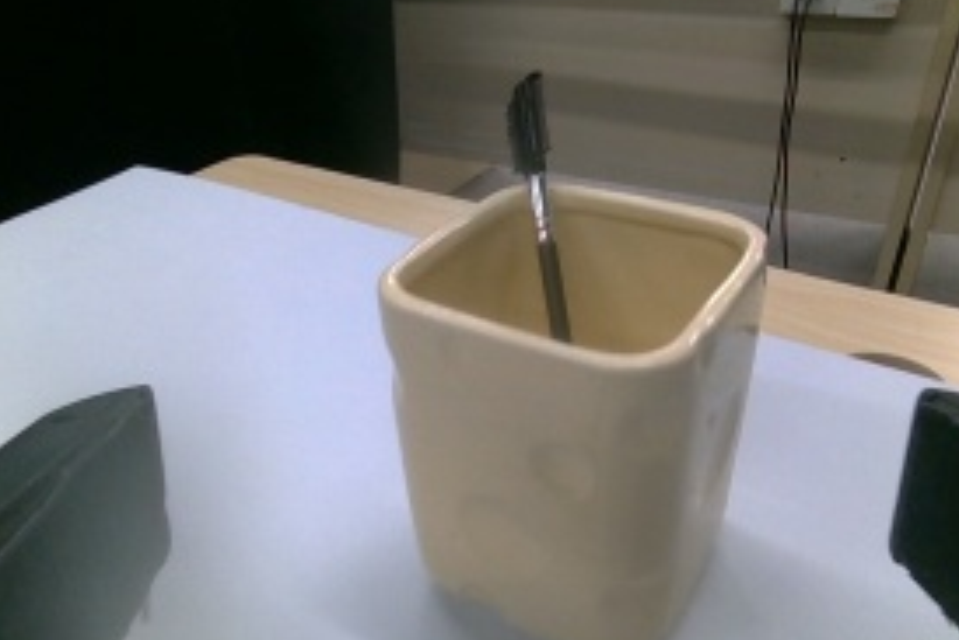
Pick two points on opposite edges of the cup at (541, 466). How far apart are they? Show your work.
Real size ≈ 12.8 cm
Opposite edges: (515, 625), (588, 190)
Apparent size = √((588 − 515)² + (625 − 190)²) = 441 px
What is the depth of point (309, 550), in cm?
26.1
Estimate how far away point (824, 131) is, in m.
1.29
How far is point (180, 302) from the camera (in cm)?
41.5
